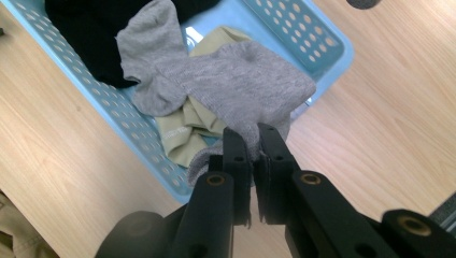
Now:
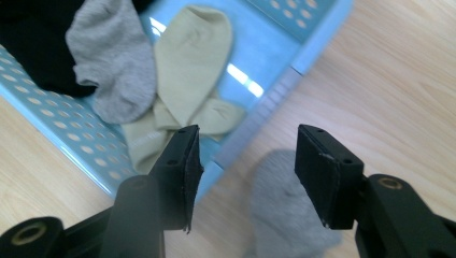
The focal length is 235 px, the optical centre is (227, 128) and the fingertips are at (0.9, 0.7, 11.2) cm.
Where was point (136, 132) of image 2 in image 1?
[167, 125]
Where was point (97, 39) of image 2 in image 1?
[144, 43]
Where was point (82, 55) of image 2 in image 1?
[127, 53]
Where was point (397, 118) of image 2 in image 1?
[373, 143]
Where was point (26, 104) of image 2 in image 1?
[92, 94]
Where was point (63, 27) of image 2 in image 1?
[115, 27]
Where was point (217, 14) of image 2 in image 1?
[246, 39]
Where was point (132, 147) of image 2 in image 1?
[165, 138]
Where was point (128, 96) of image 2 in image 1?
[164, 94]
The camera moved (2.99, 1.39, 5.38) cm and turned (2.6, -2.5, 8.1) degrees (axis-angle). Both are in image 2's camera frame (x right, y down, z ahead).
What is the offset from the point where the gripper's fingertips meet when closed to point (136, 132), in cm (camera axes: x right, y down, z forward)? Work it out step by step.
Same point in image 1: (167, 125)
Lens distortion: small
Without the rotation = (167, 125) rotated by (-2.6, 2.5, -8.1) degrees = (179, 143)
Disparity in x = 179 - 136 = 43 px
Pixels from centre = 179 - 227 = -48 px
Depth = (focal length * move right - pixels from centre * move ahead) / disparity = (235 * 2.99 - (-48) * 5.38) / 43 = (702.65 - (-258.24)) / 43 = 960.89 / 43 = 22.3 cm
Right of the camera = (x - centre x) * depth / focal length = (136 - 227) * 22.3 / 235 = -8.6 cm
Down from the camera = (y - centre y) * depth / focal length = (132 - 128) * 22.3 / 235 = 0.4 cm
From the fingertips = (right, down, depth) - fingertips = (-8.6, 0.4, 22.3) - (0.9, 0.7, 11.2) = (-9.5, -0.3, 11.1) cm
Is that point where the fingertips would close? no
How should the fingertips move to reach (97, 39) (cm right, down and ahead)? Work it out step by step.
Same point in image 1: (144, 43)
Lens distortion: small
Without the rotation = (144, 43) rotated by (-2.6, 2.5, -8.1) degrees = (146, 67)
Disparity in x = 146 - 97 = 49 px
Pixels from centre = 146 - 227 = -81 px
Depth = (focal length * move right - pixels from centre * move ahead) / disparity = (235 * 2.99 - (-81) * 5.38) / 49 = (702.65 - (-435.78)) / 49 = 1138.43 / 49 = 23.2 cm
Right of the camera ≈ -13.0 cm
Down from the camera ≈ -9.0 cm
From the fingertips = (right, down, depth) - fingertips = (-13.0, -9.0, 23.2) - (0.9, 0.7, 11.2) = (-13.9, -9.7, 12.0) cm
Is that point where the fingertips would close? no
